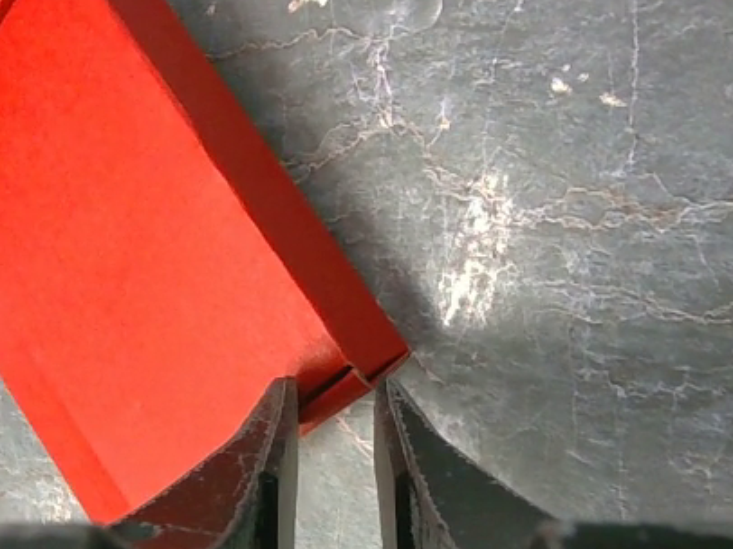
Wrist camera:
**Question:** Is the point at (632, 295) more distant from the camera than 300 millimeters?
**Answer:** no

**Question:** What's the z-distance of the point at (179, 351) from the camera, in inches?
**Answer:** ~6 inches

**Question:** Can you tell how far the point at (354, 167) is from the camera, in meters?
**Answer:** ~0.17 meters

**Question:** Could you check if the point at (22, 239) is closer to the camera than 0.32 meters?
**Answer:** yes

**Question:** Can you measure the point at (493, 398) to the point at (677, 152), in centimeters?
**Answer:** ~6 centimeters

